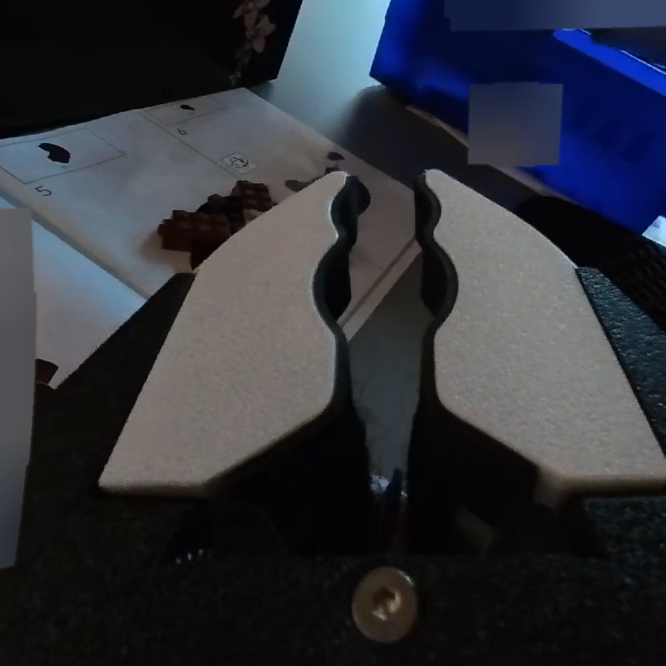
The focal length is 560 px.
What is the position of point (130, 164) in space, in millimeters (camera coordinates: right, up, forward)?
(-98, 84, 273)

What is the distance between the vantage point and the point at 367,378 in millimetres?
235

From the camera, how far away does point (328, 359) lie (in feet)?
0.268

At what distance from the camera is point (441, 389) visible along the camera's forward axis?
7.6 cm

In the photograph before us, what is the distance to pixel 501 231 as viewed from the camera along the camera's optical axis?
10.0 centimetres

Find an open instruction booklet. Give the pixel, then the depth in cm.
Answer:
(124, 170), 26.8 cm

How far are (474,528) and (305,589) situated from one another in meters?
0.152

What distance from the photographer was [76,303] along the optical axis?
205mm

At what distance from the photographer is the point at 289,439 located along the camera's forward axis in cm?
7.3

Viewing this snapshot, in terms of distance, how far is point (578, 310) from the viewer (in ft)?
0.277

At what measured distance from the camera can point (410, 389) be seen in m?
0.239

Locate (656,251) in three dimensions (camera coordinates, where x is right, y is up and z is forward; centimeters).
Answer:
(24.2, 6.1, 39.0)
